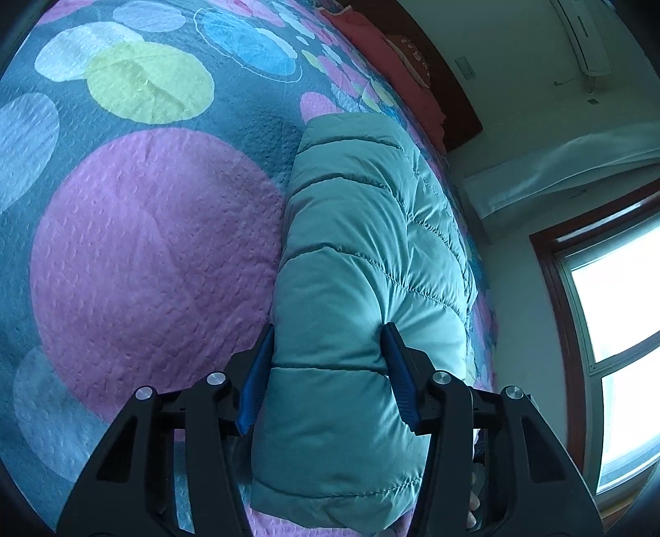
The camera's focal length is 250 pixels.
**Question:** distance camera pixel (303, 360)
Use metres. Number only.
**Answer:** 0.092

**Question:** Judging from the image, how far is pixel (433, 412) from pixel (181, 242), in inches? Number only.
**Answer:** 5.0

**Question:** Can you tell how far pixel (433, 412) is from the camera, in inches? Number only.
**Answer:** 2.5

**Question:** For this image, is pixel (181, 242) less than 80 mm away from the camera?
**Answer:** No

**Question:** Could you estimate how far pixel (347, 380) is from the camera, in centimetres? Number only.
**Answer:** 8.7

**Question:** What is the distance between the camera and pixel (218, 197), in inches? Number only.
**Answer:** 5.2

